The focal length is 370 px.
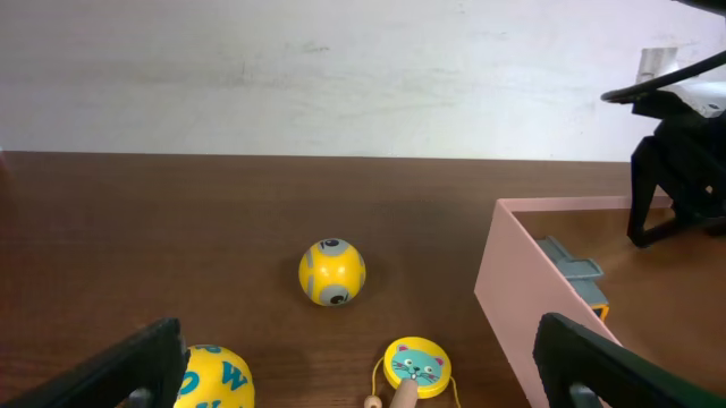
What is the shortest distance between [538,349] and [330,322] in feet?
0.792

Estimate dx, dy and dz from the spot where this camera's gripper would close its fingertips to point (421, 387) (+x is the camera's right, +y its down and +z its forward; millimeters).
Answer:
(41, 93, 160)

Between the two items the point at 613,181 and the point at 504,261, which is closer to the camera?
the point at 504,261

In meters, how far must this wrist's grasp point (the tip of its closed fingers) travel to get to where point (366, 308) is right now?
0.245

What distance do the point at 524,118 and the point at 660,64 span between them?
0.342 m

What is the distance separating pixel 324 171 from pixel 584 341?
0.514 metres

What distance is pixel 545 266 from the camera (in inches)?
9.28

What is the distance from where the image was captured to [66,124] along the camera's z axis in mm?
570

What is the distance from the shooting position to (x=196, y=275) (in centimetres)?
35.8

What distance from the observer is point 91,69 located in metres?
0.534

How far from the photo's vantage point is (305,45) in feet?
1.758

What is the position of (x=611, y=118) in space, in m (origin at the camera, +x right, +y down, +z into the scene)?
(0.417, -0.146, 0.614)

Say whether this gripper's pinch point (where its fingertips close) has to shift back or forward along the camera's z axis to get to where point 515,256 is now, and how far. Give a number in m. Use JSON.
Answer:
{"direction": "forward", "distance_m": 0.175}

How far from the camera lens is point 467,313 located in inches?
13.09

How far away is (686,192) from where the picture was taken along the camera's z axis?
235 mm

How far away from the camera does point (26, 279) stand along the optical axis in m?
0.342

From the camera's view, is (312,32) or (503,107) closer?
(312,32)

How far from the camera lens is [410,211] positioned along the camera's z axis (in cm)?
48.2

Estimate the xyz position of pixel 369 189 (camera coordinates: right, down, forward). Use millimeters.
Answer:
(7, -22, 527)

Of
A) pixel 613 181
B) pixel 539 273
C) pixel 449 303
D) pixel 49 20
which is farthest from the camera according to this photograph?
pixel 613 181

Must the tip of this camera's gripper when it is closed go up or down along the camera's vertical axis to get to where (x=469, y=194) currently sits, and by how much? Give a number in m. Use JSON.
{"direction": "up", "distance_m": 0.049}

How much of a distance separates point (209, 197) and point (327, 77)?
0.813 feet

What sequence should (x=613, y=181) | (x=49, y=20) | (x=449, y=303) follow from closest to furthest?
1. (x=449, y=303)
2. (x=49, y=20)
3. (x=613, y=181)

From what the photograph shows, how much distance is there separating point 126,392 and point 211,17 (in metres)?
0.556

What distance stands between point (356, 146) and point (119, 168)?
1.199 feet

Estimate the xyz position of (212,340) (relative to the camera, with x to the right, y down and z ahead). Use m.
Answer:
(-0.122, 0.109, 0.295)

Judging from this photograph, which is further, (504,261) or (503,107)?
(503,107)
